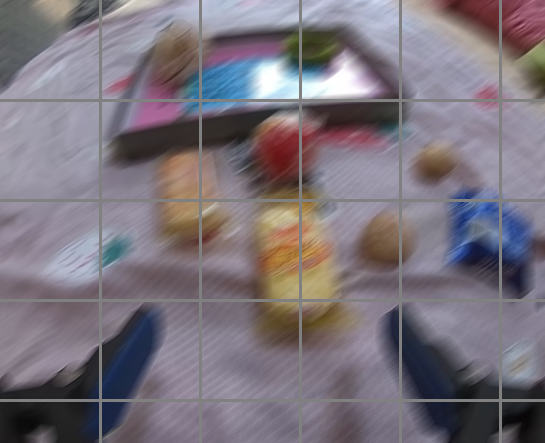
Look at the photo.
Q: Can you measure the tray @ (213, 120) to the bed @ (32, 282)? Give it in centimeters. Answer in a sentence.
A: The tray @ (213, 120) and the bed @ (32, 282) sit about 20.8 centimeters from each other.
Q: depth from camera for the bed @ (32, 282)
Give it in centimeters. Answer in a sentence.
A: Relative to the camera, the bed @ (32, 282) sits at a depth of 17.8 centimeters.
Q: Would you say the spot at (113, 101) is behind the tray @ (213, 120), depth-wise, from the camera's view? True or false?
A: true
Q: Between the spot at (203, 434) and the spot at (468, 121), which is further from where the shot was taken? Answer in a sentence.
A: In this photo, of the spot at (468, 121) and the spot at (203, 434), the more distant one is the spot at (468, 121).
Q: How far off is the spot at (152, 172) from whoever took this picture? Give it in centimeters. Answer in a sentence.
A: The distance from the camera to the spot at (152, 172) is 26.1 centimeters.
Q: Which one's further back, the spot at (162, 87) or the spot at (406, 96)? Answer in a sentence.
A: Between the spot at (162, 87) and the spot at (406, 96), the more distant from the lens is the spot at (162, 87).
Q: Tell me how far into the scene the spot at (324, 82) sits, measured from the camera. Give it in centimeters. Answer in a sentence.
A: The distance between the lens and the spot at (324, 82) is 34.2 centimeters.
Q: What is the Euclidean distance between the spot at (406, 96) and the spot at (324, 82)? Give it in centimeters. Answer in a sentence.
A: The spot at (406, 96) and the spot at (324, 82) are 11.1 centimeters apart.
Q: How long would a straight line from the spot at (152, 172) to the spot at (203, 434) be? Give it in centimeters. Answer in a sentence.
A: The Euclidean distance from the spot at (152, 172) to the spot at (203, 434) measures 21.7 centimeters.
